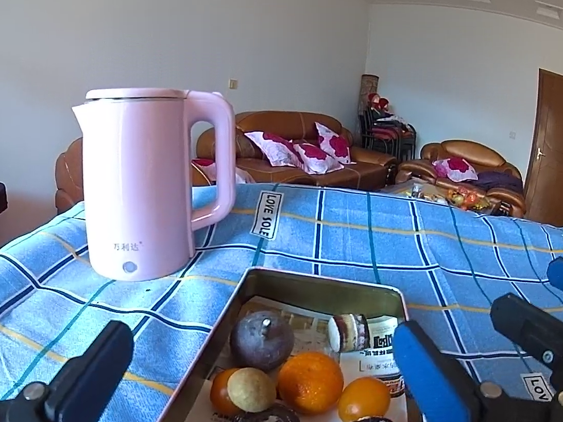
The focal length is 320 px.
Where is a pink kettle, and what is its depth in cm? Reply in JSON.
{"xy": [152, 186], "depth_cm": 32.6}
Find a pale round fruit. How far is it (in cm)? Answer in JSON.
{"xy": [251, 390], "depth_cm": 16.7}
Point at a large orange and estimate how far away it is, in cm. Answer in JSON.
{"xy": [310, 382], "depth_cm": 19.0}
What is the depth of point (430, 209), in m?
0.476
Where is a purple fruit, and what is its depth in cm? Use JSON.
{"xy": [261, 341], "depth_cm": 21.7}
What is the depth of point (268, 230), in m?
0.451
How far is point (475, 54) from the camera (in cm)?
297.3
